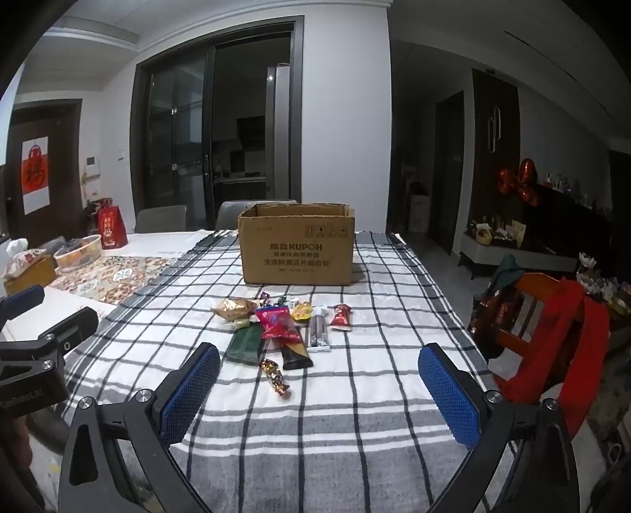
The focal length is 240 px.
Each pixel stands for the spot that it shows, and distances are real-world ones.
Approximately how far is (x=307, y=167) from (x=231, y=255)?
1072 mm

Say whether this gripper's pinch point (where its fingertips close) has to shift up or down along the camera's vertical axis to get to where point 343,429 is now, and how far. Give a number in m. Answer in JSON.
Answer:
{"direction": "down", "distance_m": 0.135}

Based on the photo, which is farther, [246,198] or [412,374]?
[246,198]

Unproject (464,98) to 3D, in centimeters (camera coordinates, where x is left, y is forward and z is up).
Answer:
(-168.2, 190.0, 200.2)

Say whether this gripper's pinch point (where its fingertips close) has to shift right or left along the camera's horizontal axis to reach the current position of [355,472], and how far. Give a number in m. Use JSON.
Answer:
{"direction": "right", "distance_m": 0.034}

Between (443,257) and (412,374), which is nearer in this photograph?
(412,374)

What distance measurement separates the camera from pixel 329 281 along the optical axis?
1.684ft

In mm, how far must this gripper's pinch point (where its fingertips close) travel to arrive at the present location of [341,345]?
237

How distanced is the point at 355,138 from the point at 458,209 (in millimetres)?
1789

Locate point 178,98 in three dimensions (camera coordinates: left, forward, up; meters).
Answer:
(1.163, 1.377, 1.436)

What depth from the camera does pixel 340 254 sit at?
19.05 inches

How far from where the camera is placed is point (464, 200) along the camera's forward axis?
2.339 m

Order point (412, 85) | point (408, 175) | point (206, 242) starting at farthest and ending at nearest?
point (408, 175)
point (412, 85)
point (206, 242)

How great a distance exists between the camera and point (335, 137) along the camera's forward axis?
1416 millimetres

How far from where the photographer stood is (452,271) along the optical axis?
2.314 metres

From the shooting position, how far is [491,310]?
1.654 ft

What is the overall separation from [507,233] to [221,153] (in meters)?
4.307

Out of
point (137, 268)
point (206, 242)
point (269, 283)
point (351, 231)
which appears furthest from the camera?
point (206, 242)

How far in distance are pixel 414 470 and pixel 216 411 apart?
229 mm

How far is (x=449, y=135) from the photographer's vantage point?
249.3cm

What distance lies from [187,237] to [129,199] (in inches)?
60.37

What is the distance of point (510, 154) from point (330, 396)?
2.952 m

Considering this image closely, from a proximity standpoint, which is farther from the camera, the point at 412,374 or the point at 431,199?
the point at 431,199

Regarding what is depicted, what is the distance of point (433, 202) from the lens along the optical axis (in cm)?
325.7

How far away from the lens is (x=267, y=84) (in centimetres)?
147.3

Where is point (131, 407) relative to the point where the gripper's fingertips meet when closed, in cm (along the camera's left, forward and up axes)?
(6.2, -7.8, -0.7)

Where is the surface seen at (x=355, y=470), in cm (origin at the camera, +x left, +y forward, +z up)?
(-3.5, 17.6, -19.3)
